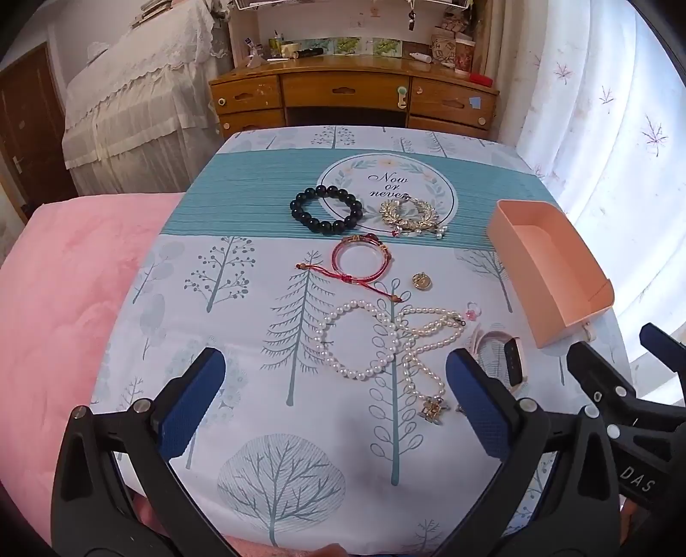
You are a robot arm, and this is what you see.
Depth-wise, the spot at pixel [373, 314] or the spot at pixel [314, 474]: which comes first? the spot at pixel [314, 474]
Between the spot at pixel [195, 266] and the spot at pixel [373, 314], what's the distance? 21.6 cm
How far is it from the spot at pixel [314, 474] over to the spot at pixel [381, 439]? 6.0 cm
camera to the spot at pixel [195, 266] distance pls 28.8 cm
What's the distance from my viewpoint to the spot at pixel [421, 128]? 90.7 cm
